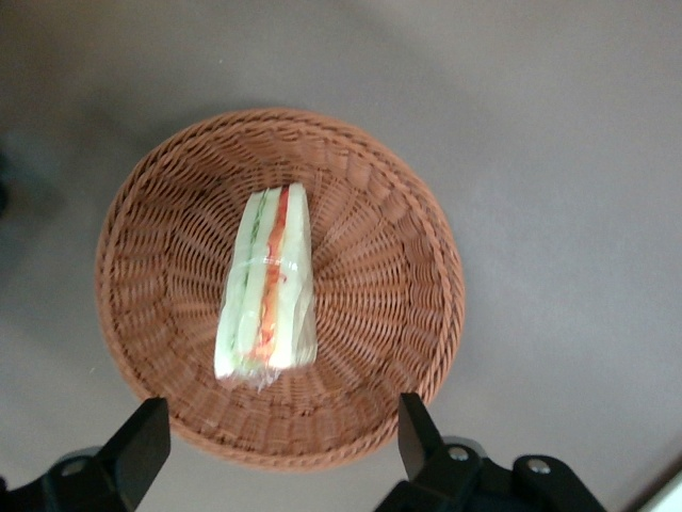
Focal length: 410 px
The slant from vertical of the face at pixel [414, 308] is 32°.
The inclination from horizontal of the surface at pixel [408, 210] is 67°.
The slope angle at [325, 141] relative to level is 60°.
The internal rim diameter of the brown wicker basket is 270 mm.
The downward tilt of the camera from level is 79°.
